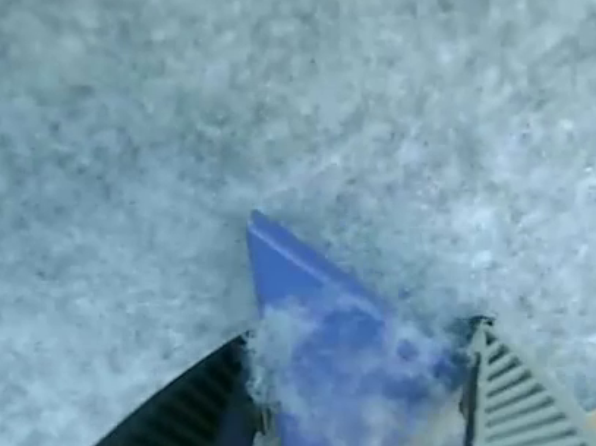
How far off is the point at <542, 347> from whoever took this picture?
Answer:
~12.1 cm
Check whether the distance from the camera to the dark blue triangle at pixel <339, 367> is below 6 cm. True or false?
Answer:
false
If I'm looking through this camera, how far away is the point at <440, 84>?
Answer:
~10.4 cm
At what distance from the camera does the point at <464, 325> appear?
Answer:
~12.0 cm
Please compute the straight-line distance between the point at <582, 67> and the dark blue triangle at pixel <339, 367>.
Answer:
~6.2 cm
